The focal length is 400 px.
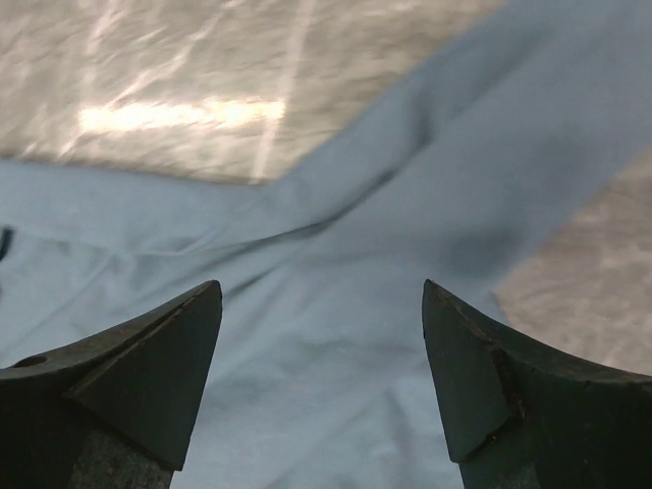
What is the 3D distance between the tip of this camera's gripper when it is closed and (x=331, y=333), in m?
0.104

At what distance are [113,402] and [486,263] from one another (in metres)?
0.200

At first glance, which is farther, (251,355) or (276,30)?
(251,355)

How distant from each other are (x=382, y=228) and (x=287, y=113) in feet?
0.269

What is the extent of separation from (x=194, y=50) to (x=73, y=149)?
0.092 m

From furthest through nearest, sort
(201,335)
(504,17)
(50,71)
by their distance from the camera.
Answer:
(50,71) → (504,17) → (201,335)

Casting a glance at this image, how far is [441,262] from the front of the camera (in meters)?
0.230

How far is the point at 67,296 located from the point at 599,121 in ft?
1.066

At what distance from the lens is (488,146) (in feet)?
0.700

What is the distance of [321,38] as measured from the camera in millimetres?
207

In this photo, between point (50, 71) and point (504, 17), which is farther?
point (50, 71)

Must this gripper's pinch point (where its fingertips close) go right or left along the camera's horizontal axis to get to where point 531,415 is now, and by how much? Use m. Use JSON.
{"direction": "right", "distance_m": 0.038}

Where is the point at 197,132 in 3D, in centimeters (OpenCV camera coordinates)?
(-7.7, -6.1, 22.3)

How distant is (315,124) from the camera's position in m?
0.217

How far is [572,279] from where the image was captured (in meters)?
0.227

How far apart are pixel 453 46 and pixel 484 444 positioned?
188mm

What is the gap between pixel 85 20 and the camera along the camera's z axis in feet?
0.700

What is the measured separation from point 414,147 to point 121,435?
18.4 centimetres

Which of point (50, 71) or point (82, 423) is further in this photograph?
point (50, 71)

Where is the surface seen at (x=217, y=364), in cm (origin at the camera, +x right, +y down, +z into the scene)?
(-7.5, 7.8, 25.7)

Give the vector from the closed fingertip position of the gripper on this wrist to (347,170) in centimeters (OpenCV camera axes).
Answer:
(1.3, -5.8, 7.1)

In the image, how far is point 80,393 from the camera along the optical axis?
6.8 centimetres

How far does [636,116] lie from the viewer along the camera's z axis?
0.204 m

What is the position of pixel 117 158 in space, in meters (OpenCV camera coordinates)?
(-0.125, -0.049, 0.230)

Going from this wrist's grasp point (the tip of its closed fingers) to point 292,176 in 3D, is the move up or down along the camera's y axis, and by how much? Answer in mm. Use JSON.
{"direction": "up", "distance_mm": 55}

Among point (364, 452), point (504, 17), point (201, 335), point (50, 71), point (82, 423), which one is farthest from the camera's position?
point (364, 452)

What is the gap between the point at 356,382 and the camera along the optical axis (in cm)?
25.2
